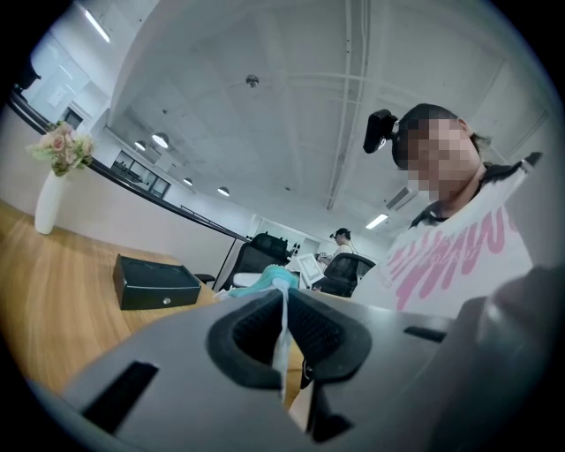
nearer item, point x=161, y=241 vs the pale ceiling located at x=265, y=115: point x=161, y=241
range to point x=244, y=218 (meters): 5.6
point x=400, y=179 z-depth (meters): 2.4
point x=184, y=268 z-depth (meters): 0.4
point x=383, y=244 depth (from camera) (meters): 4.7
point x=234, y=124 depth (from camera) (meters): 2.9
